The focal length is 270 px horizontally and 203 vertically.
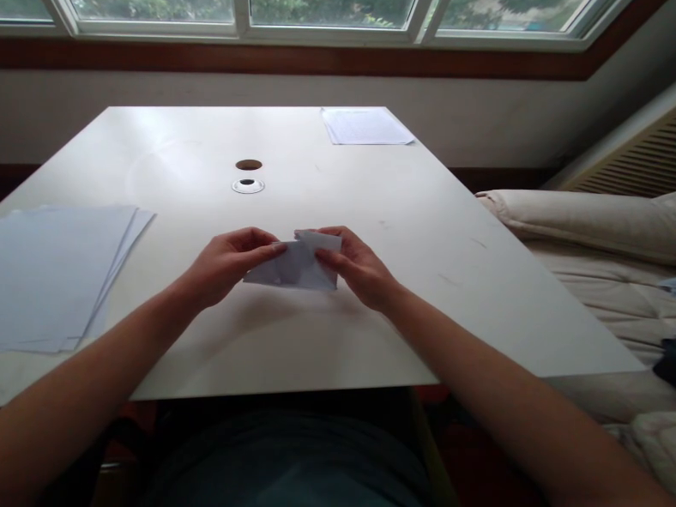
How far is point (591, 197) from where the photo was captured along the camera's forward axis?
3.552ft

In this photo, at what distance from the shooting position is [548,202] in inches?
41.85

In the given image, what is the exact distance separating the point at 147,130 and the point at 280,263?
0.718 m

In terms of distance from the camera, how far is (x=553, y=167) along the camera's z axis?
2.133 metres

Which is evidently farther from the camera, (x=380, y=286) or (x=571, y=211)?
(x=571, y=211)

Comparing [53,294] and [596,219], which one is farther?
[596,219]

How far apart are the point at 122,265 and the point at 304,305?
0.279m

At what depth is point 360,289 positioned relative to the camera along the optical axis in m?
0.285

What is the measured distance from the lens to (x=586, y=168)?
1714 millimetres

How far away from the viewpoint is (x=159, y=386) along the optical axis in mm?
263

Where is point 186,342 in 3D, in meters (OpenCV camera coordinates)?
(-0.171, 0.135, 0.283)

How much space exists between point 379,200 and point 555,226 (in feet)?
2.608

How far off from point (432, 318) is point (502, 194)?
3.233 feet

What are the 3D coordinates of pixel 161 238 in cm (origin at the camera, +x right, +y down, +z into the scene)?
(-28.4, -3.1, 38.3)

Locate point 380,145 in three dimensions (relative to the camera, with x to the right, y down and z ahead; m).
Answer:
(0.107, -0.375, 0.716)

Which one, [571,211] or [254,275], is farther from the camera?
[571,211]

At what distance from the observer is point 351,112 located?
84.2 centimetres

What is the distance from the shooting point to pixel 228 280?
27.6 centimetres

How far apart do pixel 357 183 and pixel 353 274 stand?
37.5 centimetres

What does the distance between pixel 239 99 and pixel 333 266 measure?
5.071ft

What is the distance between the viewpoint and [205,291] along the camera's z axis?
0.858 ft
